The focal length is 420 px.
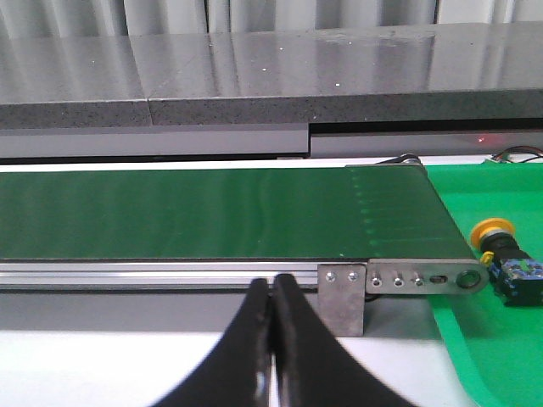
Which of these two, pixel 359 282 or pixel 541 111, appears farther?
pixel 541 111

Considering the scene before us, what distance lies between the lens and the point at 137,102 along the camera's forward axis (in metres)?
0.576

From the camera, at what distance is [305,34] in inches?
39.94

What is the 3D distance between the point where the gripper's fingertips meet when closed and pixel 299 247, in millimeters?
194

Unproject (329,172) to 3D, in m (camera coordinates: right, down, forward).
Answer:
(0.060, -0.021, 0.413)

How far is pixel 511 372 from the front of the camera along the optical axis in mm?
286

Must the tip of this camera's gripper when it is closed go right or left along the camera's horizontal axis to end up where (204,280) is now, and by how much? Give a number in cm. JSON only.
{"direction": "left", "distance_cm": 5.1}

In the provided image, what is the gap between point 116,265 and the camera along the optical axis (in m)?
0.306

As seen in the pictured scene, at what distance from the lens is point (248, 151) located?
62.0 centimetres

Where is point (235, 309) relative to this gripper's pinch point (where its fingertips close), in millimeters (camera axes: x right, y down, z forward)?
(-31, 67, 241)

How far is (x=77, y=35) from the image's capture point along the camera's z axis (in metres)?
1.197

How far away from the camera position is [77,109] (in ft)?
1.922

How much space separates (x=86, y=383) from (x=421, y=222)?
0.275 m

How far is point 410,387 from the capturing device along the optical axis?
0.285 metres

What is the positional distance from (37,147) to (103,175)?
273 millimetres

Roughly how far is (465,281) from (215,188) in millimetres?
223

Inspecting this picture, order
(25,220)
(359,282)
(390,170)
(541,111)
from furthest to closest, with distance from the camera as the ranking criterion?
(541,111) > (390,170) > (25,220) > (359,282)

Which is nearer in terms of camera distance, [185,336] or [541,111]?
[185,336]

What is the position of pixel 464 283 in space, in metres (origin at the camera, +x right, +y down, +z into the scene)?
(0.136, 0.063, 0.293)

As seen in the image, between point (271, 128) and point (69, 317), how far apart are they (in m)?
0.356

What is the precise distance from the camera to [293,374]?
0.232ft

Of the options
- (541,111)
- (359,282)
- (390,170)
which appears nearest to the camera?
(359,282)

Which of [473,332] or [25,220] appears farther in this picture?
[25,220]

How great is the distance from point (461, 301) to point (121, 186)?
0.322 m

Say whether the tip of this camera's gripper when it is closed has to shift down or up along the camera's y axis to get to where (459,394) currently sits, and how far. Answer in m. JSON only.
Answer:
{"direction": "down", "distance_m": 0.101}

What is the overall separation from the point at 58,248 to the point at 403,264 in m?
0.256

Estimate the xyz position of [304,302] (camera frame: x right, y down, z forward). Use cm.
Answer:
(0.8, 2.5, 9.6)
